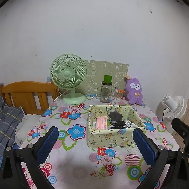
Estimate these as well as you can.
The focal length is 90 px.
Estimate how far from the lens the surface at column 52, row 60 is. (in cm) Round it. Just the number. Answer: 65
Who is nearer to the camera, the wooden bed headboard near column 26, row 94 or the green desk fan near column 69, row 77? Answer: green desk fan
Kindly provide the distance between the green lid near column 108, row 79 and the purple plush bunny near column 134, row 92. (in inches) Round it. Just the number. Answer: 9
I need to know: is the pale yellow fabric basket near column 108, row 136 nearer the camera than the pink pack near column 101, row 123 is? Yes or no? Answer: yes
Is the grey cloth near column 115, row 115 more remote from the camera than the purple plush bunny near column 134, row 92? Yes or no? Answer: no
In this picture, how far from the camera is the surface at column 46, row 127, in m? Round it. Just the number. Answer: 0.35
